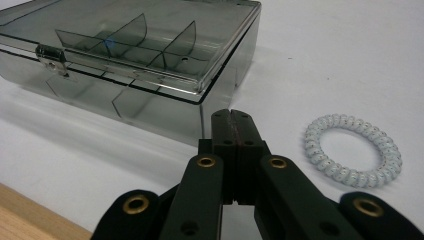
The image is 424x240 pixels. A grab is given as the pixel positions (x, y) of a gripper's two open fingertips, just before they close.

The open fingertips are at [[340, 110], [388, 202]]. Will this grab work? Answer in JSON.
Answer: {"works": true}

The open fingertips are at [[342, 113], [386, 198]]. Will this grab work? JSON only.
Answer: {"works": true}

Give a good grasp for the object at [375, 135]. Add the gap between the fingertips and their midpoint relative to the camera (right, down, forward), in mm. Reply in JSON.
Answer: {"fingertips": [[323, 106], [389, 210]], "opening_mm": 75, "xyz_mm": [85, 18, 133]}

